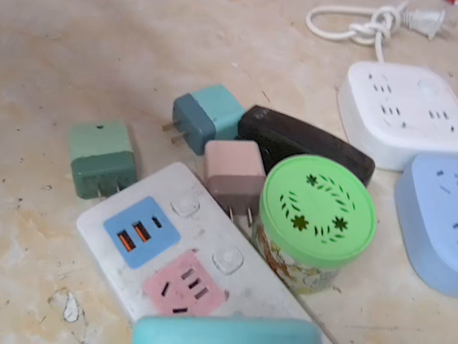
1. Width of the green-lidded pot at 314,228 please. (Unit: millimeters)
64 millimeters.
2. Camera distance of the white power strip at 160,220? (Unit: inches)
9.4 inches.
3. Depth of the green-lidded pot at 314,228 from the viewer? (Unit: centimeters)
22.7 centimeters.
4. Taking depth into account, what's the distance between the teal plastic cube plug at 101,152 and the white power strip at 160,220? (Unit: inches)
2.5 inches.
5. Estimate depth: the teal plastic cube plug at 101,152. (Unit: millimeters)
265 millimeters.
